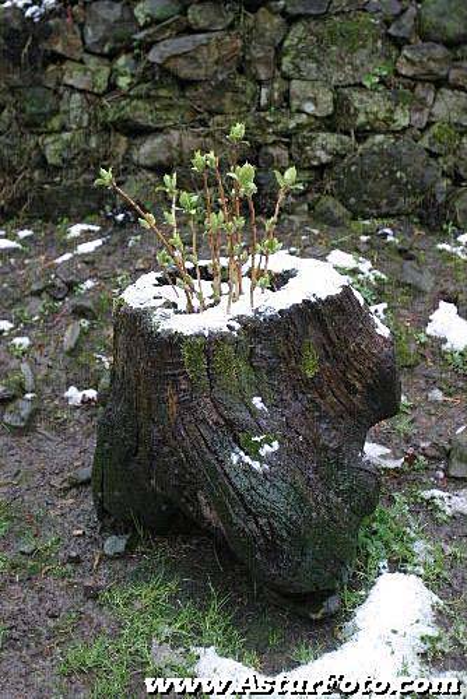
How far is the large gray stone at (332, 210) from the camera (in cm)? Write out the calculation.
Edges: (315, 202), (349, 222)
Physical span ≈ 28.1 cm
Span in the image = √((349 − 315)² + (222 − 202)²) = 39 px
Focal length ≈ 740 px
Depth = focal length × physical span ÷ span in the image = 740 × 28.1 ÷ 39 = 533.2 cm
